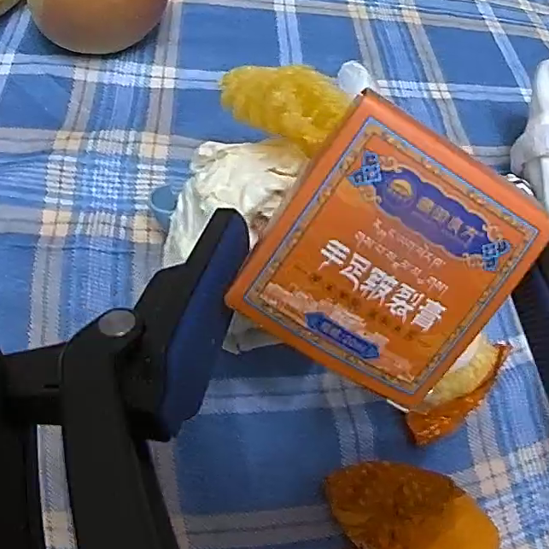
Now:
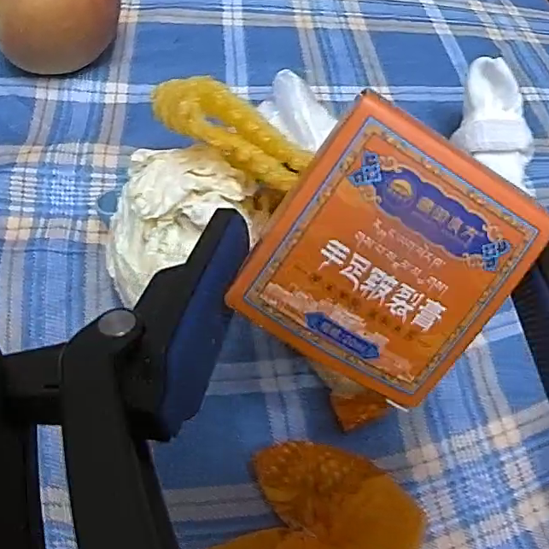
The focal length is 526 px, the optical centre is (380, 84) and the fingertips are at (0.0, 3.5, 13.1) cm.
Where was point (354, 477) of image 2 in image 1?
[436, 498]
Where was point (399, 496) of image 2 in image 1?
[476, 515]
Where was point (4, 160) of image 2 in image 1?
[39, 147]
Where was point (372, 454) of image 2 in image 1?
[447, 471]
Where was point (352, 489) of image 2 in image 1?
[433, 510]
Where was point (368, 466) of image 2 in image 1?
[450, 486]
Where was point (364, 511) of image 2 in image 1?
[444, 533]
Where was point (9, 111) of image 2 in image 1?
[44, 92]
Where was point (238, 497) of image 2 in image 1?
[308, 520]
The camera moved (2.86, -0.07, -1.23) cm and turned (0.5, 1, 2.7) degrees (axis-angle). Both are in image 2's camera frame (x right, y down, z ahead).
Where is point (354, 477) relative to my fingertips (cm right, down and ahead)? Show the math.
In image 1: (436, 498)
Lens distortion: too large to triangulate
Depth by eye ≈ 13.0 cm
Right of the camera ≈ -0.8 cm
Down from the camera ≈ 12.3 cm
From the fingertips = (right, down, depth) - fingertips = (-0.8, 12.3, 13.0) - (0.0, 3.5, 13.1) = (-0.8, 8.8, -0.1) cm
Is that point where the fingertips would close? no
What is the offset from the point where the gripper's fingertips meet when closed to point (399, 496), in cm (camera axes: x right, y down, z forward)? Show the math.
In image 1: (476, 515)
Lens distortion: too large to triangulate
Depth by eye ≈ 13.1 cm
Right of the camera ≈ 0.6 cm
Down from the camera ≈ 13.3 cm
From the fingertips = (right, down, depth) - fingertips = (0.6, 13.3, 13.1) - (0.0, 3.5, 13.1) = (0.6, 9.8, 0.0) cm
Is that point where the fingertips would close? no
